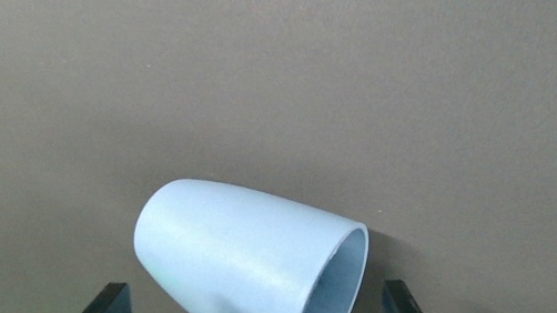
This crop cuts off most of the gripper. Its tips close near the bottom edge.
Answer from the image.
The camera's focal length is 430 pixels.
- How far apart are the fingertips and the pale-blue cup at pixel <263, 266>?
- about 0.6 in
